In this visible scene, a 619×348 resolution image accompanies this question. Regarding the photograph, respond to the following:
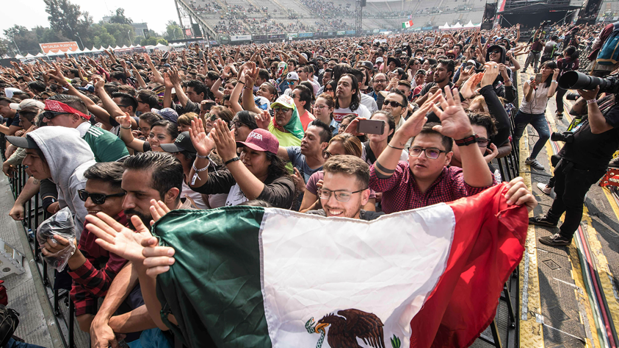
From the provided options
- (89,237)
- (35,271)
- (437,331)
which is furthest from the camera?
(35,271)

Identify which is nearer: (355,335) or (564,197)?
(355,335)

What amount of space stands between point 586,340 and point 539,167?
13.1 feet

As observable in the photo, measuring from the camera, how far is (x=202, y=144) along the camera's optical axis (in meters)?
2.54

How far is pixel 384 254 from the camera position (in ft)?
5.00

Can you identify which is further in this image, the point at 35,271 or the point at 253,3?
the point at 253,3

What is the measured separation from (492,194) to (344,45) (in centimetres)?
2594

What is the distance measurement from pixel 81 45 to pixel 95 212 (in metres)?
90.2

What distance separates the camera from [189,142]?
295 centimetres

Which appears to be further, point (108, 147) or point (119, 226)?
point (108, 147)

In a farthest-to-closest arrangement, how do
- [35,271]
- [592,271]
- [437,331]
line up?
[35,271]
[592,271]
[437,331]

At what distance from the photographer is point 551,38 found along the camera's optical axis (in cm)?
1393

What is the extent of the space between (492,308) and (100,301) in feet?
8.66

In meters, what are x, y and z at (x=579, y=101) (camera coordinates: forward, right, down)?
(4.16, 4.03, -1.08)

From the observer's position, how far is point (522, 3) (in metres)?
26.5

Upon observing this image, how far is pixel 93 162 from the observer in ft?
9.11

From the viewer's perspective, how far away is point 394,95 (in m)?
3.97

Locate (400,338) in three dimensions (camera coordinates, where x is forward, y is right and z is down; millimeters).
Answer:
(1517, 494, 894)

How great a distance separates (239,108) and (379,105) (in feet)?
10.9

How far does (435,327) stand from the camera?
155cm

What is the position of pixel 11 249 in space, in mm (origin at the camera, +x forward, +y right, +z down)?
(3803, -4061, 1024)

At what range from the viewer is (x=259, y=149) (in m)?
2.65

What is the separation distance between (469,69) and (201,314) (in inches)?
196
